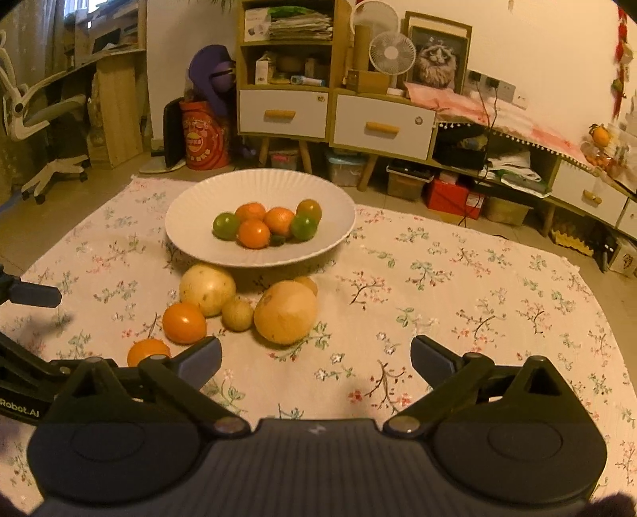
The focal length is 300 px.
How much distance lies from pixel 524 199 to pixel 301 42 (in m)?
1.075

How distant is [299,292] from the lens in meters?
0.221

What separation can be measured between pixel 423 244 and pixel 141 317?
320mm

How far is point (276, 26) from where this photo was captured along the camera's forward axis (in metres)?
0.804

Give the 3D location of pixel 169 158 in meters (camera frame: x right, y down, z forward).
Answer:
(-0.710, -0.541, 1.238)

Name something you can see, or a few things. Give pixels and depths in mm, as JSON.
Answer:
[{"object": "white plate", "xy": [191, 235], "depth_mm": 289}, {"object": "floral cloth", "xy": [458, 278], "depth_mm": 297}]

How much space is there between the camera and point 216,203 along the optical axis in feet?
1.163

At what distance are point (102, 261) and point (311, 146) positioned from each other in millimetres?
1033

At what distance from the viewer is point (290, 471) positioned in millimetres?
42

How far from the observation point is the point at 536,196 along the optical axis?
2.877 ft

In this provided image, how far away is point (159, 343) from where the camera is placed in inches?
7.69

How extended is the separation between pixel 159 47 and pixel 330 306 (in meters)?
1.786

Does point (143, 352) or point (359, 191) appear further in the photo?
point (359, 191)

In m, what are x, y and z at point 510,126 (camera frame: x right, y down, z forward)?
(0.719, -0.531, 0.825)

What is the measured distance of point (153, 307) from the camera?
24.9cm

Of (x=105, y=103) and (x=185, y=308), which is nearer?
(x=185, y=308)

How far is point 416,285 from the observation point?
286 millimetres

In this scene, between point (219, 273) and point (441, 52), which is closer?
point (219, 273)
